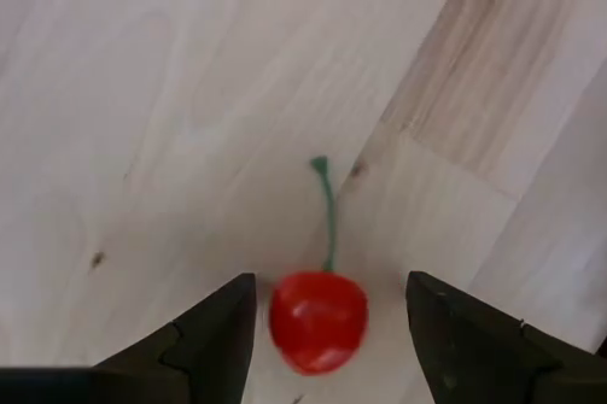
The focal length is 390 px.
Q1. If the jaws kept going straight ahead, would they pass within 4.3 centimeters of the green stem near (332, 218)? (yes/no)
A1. Yes

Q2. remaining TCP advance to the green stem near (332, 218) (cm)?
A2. About 0.6 centimeters.

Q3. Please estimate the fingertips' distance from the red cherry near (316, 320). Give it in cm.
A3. Looks like 1.5 centimeters.

